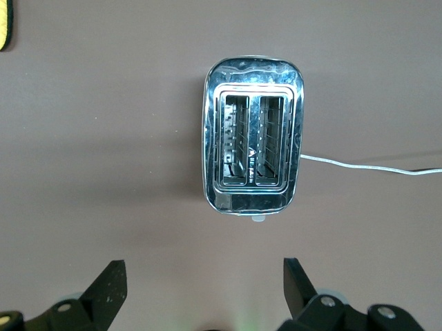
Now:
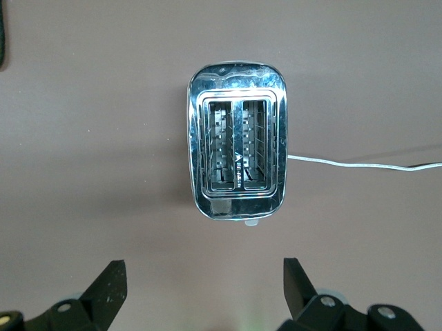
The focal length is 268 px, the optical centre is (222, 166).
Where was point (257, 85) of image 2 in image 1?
[276, 81]
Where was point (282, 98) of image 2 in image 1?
[299, 96]
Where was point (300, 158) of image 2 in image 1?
[307, 157]
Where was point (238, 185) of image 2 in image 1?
[250, 181]
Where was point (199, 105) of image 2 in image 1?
[216, 98]
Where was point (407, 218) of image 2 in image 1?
[407, 221]
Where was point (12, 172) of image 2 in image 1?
[14, 157]
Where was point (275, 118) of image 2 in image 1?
[291, 116]
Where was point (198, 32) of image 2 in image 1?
[213, 24]
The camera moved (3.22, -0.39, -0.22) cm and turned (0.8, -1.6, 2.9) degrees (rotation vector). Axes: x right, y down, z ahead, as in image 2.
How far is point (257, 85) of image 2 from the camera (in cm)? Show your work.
Same point in image 1: (276, 81)
Lens distortion: small
Without the rotation = (276, 81) rotated by (-0.8, 1.6, -2.9) degrees = (279, 82)
Parallax in x = 279 - 257 = 22 px
Pixels from centre = 279 - 222 = 57 px
Depth = (focal length × move right - pixels from centre × move ahead) / parallax = (268 × 3.22 - 57 × (-0.22)) / 22 = (862.96 - (-12.54)) / 22 = 875.5 / 22 = 39.8 cm
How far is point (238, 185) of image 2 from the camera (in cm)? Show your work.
Same point in image 1: (250, 181)
Lens distortion: small
Without the rotation = (250, 181) rotated by (-0.8, 1.6, -2.9) degrees = (258, 183)
Parallax in x = 258 - 238 = 20 px
Pixels from centre = 258 - 222 = 36 px
Depth = (focal length × move right - pixels from centre × move ahead) / parallax = (268 × 3.22 - 36 × (-0.22)) / 20 = (862.96 - (-7.92)) / 20 = 870.88 / 20 = 43.5 cm
